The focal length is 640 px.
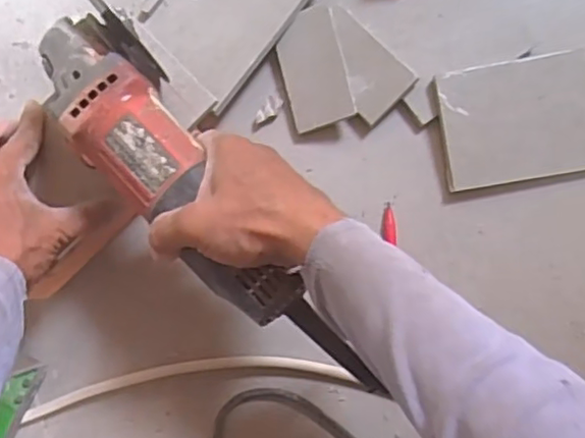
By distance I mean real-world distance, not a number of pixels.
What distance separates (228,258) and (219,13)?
25.3 centimetres

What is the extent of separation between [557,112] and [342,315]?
10.57 inches

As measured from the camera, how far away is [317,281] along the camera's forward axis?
0.341 m

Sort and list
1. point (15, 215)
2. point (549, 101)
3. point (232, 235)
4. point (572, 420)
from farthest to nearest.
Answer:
point (549, 101) > point (15, 215) > point (232, 235) > point (572, 420)

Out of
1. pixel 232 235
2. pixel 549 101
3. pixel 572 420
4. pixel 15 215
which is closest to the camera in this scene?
pixel 572 420

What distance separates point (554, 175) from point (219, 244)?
28.0 centimetres

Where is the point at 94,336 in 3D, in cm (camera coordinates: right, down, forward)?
(-16.7, 9.9, 53.3)

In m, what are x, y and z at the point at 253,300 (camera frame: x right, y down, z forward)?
(-0.024, 0.049, 0.384)

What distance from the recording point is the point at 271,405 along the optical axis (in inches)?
19.91

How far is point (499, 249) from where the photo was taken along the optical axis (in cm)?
50.0

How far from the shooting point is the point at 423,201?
19.99 inches

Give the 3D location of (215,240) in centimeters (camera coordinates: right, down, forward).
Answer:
(-4.3, 1.2, 35.6)

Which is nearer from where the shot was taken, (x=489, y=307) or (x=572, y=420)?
(x=572, y=420)

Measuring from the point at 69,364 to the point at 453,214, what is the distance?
0.337 m

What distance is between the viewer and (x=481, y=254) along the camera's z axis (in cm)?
50.1

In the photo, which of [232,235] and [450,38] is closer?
[232,235]

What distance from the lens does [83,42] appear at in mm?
415

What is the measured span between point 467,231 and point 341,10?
0.656ft

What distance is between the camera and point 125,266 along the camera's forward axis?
532 millimetres

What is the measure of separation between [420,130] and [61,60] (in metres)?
0.274

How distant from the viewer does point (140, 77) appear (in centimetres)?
41.0

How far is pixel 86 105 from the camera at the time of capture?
0.400 meters

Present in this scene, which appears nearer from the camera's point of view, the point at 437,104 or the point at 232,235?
the point at 232,235
